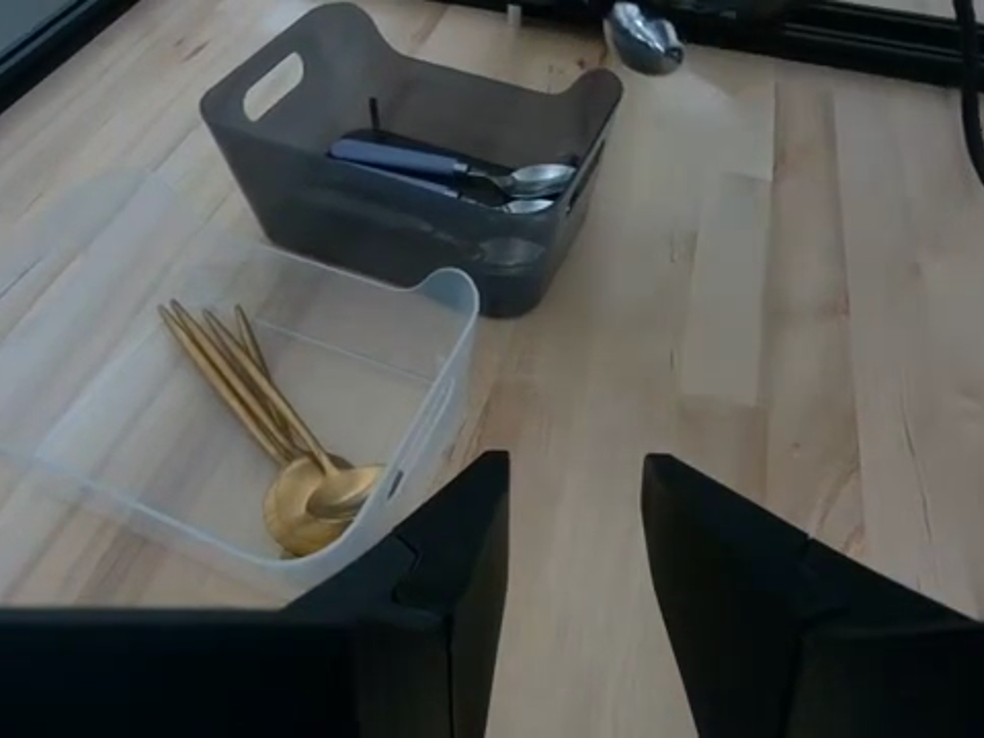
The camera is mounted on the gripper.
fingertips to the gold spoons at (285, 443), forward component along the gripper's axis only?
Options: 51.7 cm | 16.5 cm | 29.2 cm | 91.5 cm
16.5 cm
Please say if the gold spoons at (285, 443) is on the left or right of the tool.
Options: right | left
left
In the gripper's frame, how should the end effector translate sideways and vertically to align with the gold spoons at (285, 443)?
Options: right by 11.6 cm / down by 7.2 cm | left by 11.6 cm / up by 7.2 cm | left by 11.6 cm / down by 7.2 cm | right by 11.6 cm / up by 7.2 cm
left by 11.6 cm / down by 7.2 cm
